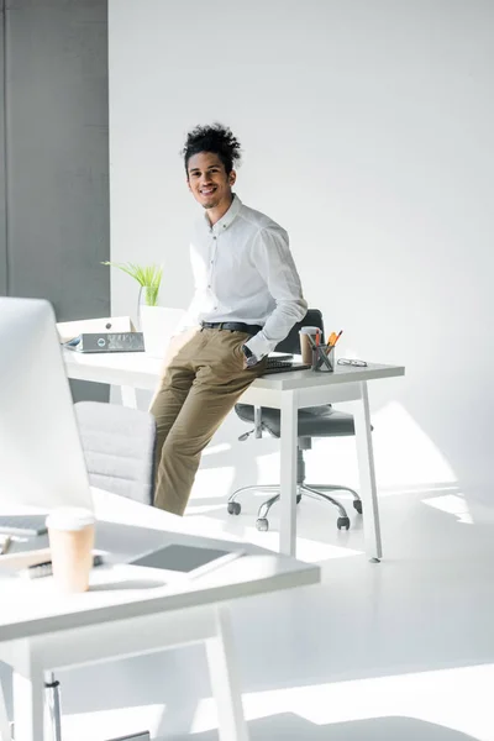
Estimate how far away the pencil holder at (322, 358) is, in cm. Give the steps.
Edges: (323, 344), (323, 372)
Real span ≈ 10.9 cm
Apparent span = 372 − 344 = 28 px
Focal length ≈ 1130 px
Depth = focal length × real span / apparent span = 1130 × 10.9 / 28 = 439.9 cm
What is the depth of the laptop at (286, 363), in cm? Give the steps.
Edges: (261, 372), (310, 365)
Real span ≈ 19.8 cm
Apparent span = √((310 − 261)² + (372 − 365)²) = 49 px
Depth = focal length × real span / apparent span = 1130 × 19.8 / 49 = 456.6 cm
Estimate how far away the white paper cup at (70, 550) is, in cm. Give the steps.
Edges: (70, 507), (70, 593)
Real span ≈ 13.8 cm
Apparent span = 593 − 507 = 86 px
Depth = focal length × real span / apparent span = 1130 × 13.8 / 86 = 181.3 cm
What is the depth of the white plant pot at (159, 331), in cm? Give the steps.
Edges: (161, 306), (161, 358)
Real span ≈ 21.7 cm
Apparent span = 358 − 306 = 52 px
Depth = focal length × real span / apparent span = 1130 × 21.7 / 52 = 471.6 cm
